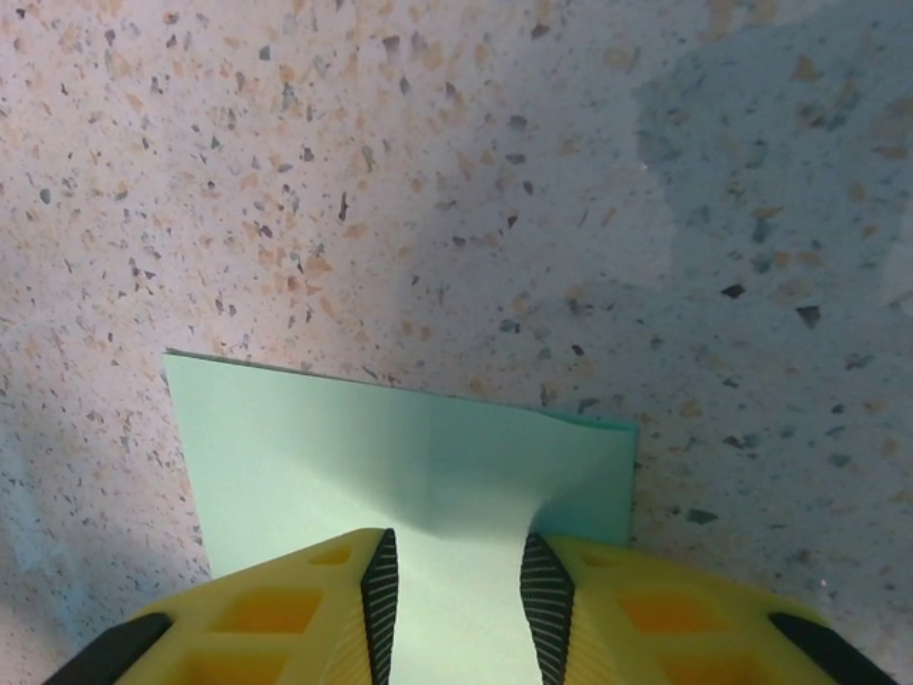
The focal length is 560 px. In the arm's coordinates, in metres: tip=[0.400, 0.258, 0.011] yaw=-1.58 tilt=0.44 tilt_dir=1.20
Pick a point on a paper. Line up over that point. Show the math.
Paper: at (300, 460)
Where the gripper would land: (475, 543)
Error right in the image ≈ -0.036 m
Error up in the image ≈ 0.008 m
Image right, in the arm's axes = (cos(yaw), sin(yaw)) = (cos(-1.58), sin(-1.58)) = (-0.009, -1.000)
Image up, in the arm's axes = (-sin(yaw), cos(yaw)) = (1.000, -0.009)
Move = error right * image right + error up * image up = -0.036 * (-0.009, -1.000) + 0.008 * (1.000, -0.009) = (0.008, 0.036) m
Target = tip + move = (0.400, 0.258) + (0.008, 0.036) = (0.408, 0.294) m
Length of the move = sqrt(0.008^2 + 0.036^2) = 0.037 m
Lined up already (within 0.02 m)? 0.037 >= 0.02, so no
